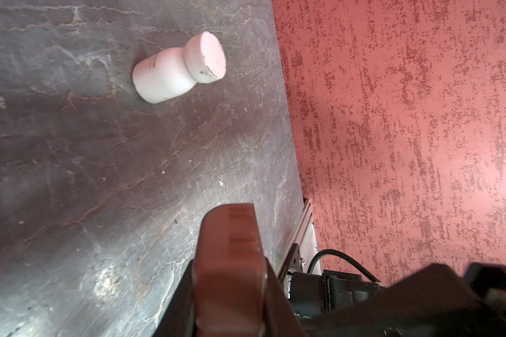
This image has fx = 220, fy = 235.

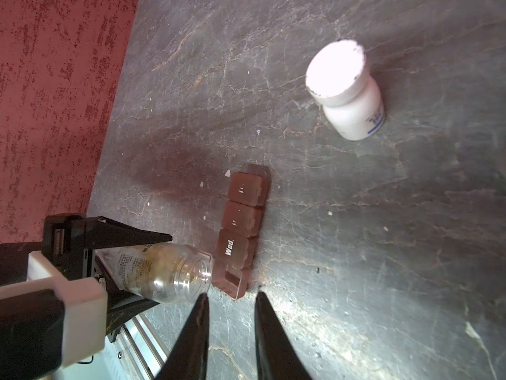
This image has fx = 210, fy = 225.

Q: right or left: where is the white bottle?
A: right
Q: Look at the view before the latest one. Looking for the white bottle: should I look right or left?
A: left
